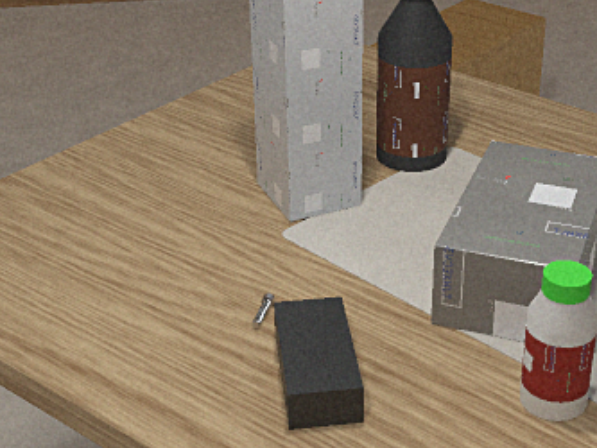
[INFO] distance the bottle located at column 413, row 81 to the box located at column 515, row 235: 23 centimeters
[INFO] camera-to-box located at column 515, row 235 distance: 80 centimeters
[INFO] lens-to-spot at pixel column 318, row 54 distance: 89 centimeters
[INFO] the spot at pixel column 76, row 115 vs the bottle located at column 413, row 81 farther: the spot at pixel column 76, row 115
